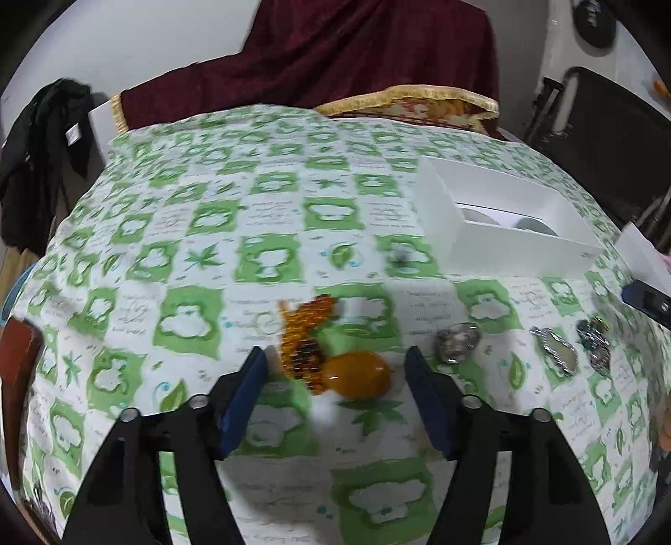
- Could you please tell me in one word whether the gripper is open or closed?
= Open
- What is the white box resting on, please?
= The white box is resting on the table with the green and white patterned cloth.
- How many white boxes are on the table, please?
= One white box
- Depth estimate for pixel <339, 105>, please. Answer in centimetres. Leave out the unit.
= 37.1
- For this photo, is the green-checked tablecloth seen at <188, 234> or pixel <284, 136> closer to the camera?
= green-checked tablecloth seen at <188, 234>
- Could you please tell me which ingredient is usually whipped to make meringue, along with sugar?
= Egg whites
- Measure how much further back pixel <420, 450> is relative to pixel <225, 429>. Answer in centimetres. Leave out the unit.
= 3.2
